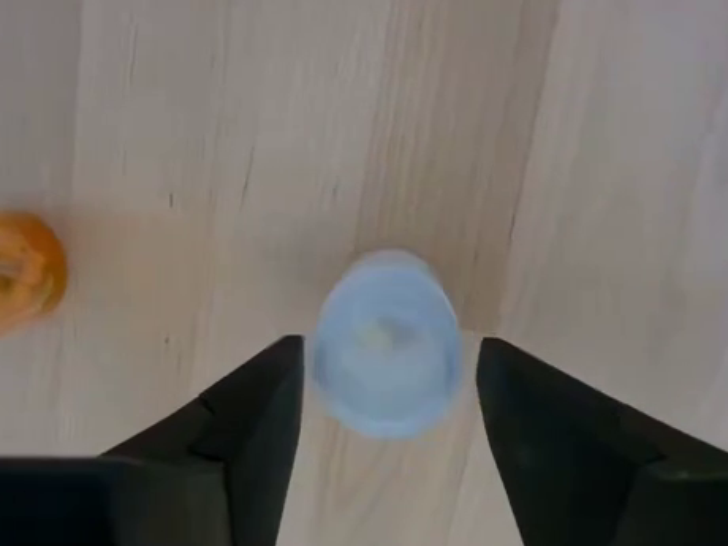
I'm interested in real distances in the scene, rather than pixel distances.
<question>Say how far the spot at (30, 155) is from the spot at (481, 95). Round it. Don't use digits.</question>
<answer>Fifteen centimetres</answer>
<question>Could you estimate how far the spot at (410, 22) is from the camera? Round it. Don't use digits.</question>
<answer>Fifteen centimetres</answer>
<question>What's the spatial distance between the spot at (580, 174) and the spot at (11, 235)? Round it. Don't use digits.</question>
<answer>Seventeen centimetres</answer>
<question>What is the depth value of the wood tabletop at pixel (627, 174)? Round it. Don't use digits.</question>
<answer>Fifteen centimetres</answer>
